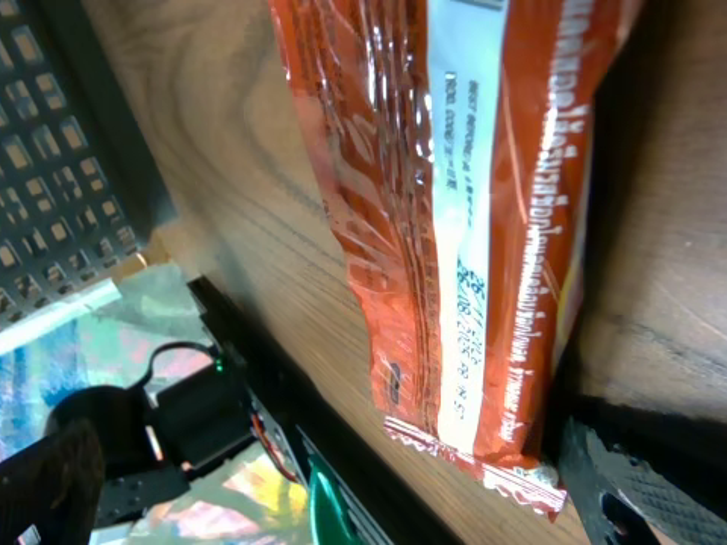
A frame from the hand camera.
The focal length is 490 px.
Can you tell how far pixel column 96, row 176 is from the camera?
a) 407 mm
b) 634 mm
a
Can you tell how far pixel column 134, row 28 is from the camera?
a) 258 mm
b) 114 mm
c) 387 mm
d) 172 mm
a
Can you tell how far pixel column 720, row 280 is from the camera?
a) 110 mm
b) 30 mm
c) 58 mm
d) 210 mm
c
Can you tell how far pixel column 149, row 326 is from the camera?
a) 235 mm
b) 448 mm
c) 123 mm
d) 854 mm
d
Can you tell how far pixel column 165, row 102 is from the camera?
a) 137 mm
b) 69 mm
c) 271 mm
c
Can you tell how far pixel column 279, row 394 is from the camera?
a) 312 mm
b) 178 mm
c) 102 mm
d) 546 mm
a
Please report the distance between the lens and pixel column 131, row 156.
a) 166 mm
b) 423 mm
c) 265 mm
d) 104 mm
b
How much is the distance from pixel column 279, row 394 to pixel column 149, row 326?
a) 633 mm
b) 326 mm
a
